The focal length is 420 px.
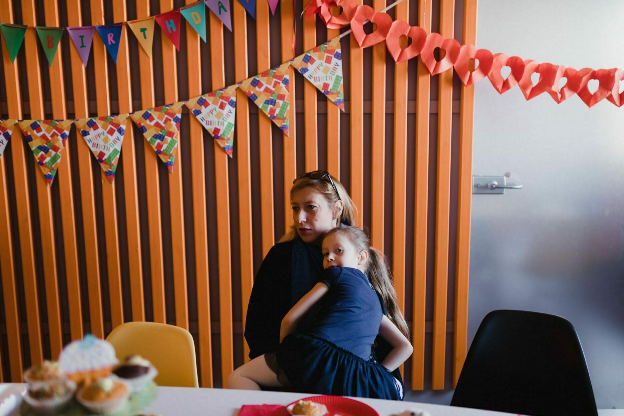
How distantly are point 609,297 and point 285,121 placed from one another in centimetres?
218

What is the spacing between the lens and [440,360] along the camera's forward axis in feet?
7.80

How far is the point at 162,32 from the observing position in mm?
2229

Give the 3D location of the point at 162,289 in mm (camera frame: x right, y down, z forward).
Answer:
(-844, 458, 2348)

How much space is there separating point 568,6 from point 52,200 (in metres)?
3.08

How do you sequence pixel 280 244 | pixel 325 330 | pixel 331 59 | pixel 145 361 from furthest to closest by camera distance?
1. pixel 331 59
2. pixel 280 244
3. pixel 325 330
4. pixel 145 361

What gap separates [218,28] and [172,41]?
256mm

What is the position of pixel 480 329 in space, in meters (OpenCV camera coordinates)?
(0.61, 0.44, 1.49)

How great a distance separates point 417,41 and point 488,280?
1.41 m

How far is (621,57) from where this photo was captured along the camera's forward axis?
7.66 ft

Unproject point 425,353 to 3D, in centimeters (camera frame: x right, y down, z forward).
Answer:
(67, 85, 244)

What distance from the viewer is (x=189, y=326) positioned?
2.40 meters

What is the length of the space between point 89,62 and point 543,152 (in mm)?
2573

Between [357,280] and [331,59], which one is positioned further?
[331,59]

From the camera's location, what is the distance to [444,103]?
224cm

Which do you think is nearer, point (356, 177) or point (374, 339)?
point (374, 339)

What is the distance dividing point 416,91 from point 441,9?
0.43 meters

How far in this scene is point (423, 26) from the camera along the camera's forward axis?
87.0 inches

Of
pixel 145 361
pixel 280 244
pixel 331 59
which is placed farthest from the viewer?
pixel 331 59

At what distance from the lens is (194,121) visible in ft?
7.38

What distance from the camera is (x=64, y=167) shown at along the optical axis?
2.29 meters

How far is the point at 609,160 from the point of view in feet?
7.87
